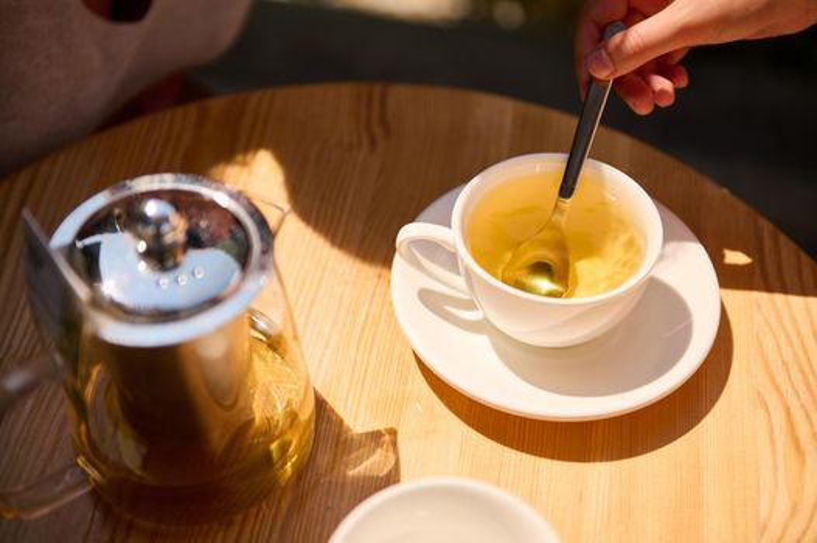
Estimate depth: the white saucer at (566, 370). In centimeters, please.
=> 72.7 cm
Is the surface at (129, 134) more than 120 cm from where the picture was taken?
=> no
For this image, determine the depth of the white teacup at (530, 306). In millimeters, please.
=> 692 mm
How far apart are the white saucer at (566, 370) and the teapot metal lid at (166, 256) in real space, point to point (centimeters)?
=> 21.7 cm
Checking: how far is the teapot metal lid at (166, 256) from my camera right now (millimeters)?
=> 602 mm
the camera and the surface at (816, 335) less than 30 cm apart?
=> no
